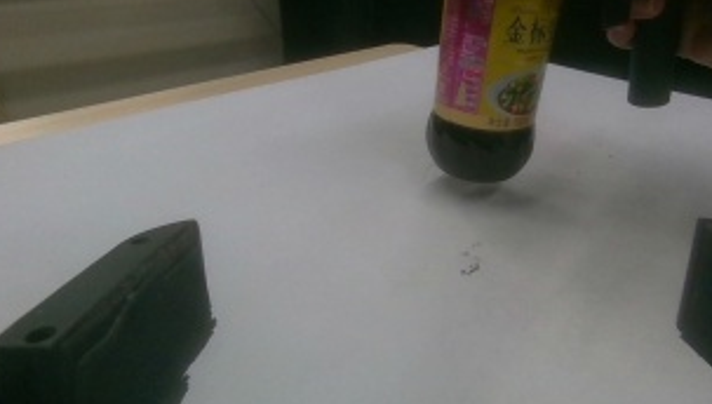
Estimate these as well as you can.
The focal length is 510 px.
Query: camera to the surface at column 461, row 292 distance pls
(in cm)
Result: 24.1 cm
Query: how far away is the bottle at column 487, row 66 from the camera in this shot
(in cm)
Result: 26.2 cm
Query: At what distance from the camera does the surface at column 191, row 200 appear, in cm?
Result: 30.9 cm
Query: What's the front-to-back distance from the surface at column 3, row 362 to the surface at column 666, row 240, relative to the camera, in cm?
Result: 22.5 cm
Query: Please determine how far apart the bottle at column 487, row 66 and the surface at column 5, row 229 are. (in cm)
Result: 26.7 cm
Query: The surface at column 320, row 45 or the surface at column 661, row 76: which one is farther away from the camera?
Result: the surface at column 320, row 45
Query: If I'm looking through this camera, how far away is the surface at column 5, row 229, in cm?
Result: 28.0 cm
